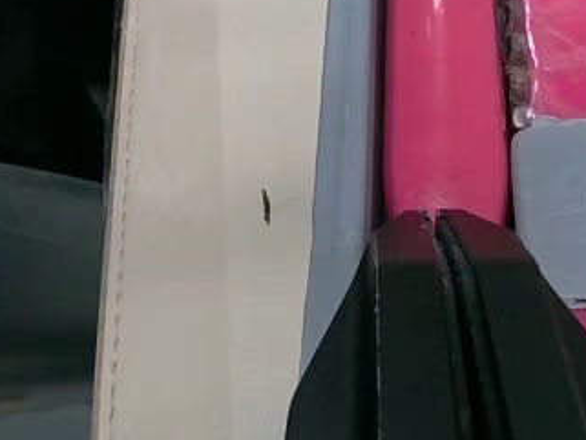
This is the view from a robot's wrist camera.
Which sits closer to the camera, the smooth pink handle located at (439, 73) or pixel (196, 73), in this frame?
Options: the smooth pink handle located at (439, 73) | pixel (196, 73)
the smooth pink handle located at (439, 73)
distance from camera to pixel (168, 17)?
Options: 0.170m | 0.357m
0.170m
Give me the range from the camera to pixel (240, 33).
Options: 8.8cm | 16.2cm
16.2cm
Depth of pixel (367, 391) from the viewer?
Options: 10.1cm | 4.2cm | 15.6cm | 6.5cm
6.5cm
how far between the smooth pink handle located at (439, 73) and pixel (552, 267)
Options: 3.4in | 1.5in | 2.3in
1.5in
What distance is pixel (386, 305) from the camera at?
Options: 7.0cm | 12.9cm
7.0cm
